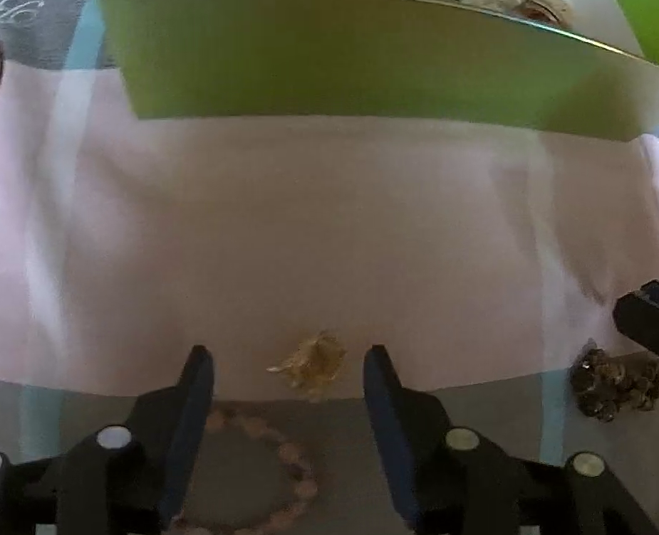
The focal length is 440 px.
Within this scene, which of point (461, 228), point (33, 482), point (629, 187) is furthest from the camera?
point (629, 187)

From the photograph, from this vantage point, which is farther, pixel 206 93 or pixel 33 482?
pixel 206 93

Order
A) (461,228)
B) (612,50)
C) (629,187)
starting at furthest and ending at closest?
(629,187) > (461,228) > (612,50)

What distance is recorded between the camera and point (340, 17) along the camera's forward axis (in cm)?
11.0

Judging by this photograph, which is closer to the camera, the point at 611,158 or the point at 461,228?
the point at 461,228

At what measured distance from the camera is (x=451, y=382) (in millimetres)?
163

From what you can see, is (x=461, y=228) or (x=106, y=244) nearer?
(x=106, y=244)

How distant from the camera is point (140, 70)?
12.1 centimetres

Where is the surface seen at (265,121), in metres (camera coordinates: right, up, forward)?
(-0.025, 0.057, 0.164)

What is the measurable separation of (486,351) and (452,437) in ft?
0.32

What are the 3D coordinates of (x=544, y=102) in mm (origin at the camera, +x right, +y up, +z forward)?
(98, 72, 169)

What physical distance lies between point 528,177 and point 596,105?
52 mm

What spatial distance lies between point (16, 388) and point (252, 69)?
140 mm

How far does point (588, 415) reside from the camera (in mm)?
174

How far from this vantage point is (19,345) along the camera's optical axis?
0.13m

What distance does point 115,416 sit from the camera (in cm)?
13.1

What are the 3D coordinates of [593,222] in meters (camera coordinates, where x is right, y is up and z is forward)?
(0.138, 0.021, 0.197)

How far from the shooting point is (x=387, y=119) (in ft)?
0.58

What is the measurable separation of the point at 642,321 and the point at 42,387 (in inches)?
9.34

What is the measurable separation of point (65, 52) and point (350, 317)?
0.541ft

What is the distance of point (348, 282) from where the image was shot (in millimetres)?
160

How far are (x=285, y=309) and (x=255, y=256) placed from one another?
2.2cm

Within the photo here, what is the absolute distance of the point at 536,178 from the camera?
192 mm
